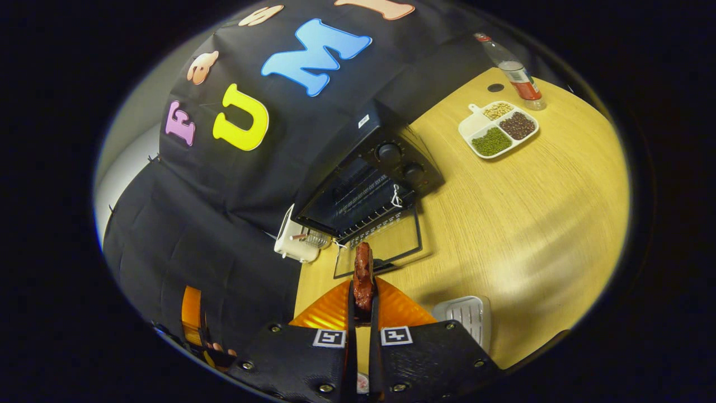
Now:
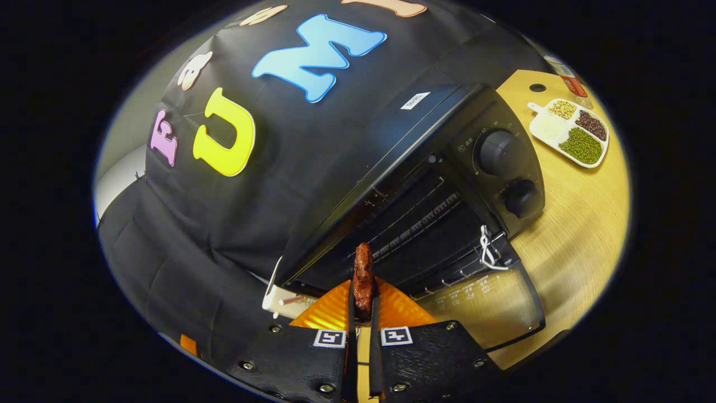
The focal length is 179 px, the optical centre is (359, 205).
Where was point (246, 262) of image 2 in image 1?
[258, 219]
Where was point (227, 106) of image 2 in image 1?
[243, 98]
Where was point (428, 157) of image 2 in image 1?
[358, 154]
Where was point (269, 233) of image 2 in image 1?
[278, 192]
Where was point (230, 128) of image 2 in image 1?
[247, 115]
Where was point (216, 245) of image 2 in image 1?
[231, 208]
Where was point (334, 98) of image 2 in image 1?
[328, 93]
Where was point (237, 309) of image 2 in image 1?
[249, 265]
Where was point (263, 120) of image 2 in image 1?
[273, 108]
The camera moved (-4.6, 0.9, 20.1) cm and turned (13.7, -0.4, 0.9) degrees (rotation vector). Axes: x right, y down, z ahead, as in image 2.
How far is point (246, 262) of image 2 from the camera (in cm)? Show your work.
In image 1: (258, 219)
Lens distortion: too large to triangulate
Depth ≈ 72.7 cm
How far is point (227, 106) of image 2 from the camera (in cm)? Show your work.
In image 1: (243, 98)
Lens distortion: too large to triangulate
Depth ≈ 35.7 cm
